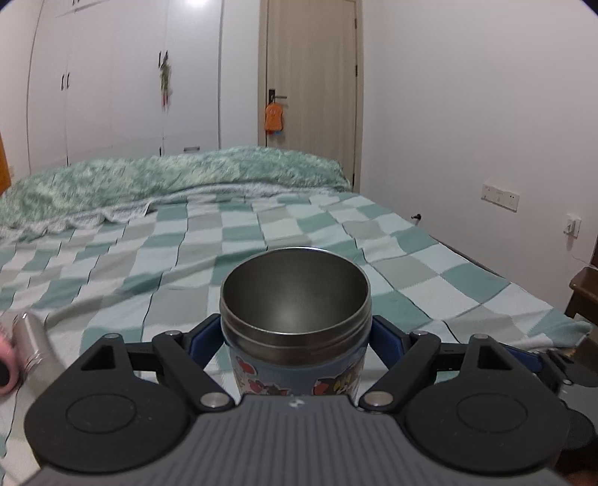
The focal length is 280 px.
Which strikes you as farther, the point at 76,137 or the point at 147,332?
the point at 76,137

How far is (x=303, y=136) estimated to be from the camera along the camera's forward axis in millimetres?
2143

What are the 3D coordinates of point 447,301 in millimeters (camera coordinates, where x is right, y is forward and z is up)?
(235, 393, -84)

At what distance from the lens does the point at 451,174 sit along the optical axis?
1505 millimetres

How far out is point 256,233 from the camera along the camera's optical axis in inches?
27.06

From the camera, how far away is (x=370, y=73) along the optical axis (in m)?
2.006

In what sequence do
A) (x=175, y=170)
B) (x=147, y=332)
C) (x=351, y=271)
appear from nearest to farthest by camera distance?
(x=351, y=271) < (x=147, y=332) < (x=175, y=170)

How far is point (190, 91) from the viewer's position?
1717mm

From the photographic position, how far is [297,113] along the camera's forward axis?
6.721 feet

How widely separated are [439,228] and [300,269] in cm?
179.4

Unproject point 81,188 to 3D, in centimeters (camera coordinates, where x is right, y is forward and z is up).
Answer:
(-86.7, 85.1, 23.9)

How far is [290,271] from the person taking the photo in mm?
157

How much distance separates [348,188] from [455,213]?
0.845 metres

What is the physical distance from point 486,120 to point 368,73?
1272mm

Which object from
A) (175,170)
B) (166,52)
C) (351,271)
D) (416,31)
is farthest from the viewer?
(166,52)

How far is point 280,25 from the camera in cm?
169.5

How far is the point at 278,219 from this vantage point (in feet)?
2.515

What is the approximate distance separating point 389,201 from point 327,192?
4.216ft

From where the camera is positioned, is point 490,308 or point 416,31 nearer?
point 490,308

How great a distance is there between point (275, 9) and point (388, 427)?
2507 millimetres

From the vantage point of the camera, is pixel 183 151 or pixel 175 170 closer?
pixel 175 170

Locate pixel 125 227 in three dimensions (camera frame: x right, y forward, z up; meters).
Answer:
(-0.512, 0.715, 0.062)

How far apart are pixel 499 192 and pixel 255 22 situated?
6.785ft
